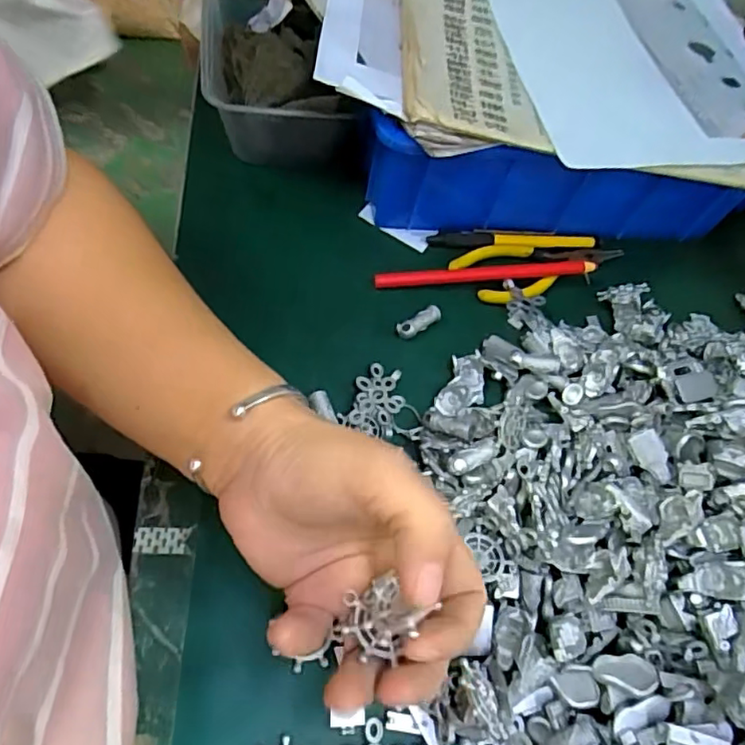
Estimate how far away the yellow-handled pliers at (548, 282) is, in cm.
42.2
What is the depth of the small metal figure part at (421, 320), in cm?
37.1
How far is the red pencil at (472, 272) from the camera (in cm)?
40.4
